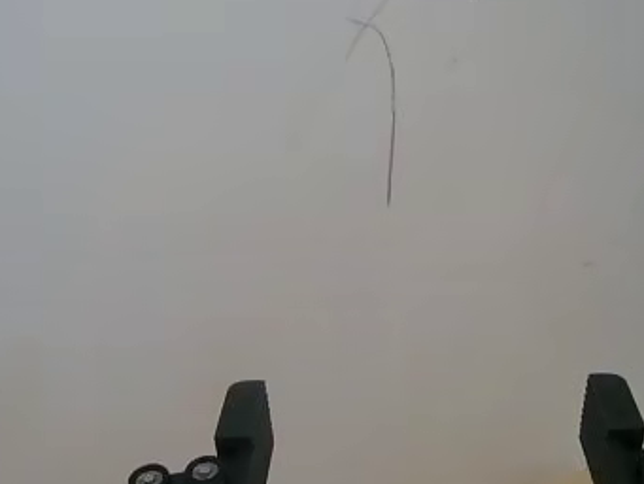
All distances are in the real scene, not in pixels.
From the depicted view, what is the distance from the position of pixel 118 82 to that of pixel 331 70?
0.12 m

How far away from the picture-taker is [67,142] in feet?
1.10

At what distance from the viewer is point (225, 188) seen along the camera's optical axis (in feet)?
1.27

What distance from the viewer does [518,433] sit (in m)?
0.57

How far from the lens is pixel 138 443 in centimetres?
37.1

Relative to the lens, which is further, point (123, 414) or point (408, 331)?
point (408, 331)

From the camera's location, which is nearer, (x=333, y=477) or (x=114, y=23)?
(x=114, y=23)

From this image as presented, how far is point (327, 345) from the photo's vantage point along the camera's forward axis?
0.44m

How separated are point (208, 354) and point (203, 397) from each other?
0.02 metres

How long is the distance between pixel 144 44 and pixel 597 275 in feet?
1.41

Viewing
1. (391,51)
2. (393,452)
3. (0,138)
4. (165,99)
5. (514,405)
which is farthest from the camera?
(514,405)

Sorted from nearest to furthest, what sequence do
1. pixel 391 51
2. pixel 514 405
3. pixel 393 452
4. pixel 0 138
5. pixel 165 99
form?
pixel 0 138 → pixel 165 99 → pixel 391 51 → pixel 393 452 → pixel 514 405

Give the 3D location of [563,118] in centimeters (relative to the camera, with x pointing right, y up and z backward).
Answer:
(18.5, 9.4, -56.0)

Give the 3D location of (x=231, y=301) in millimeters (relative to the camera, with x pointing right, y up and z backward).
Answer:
(-47, -32, -397)

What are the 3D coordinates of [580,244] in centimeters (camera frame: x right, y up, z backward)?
(21.3, -0.2, -59.5)

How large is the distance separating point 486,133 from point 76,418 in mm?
314

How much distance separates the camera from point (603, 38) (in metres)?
0.58

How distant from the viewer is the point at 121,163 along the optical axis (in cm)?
35.1

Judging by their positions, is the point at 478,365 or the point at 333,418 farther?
the point at 478,365

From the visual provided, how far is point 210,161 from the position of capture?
0.38 m

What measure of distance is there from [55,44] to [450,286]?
0.29 m

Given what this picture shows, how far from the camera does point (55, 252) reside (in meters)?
0.34

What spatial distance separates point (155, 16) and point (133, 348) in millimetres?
154
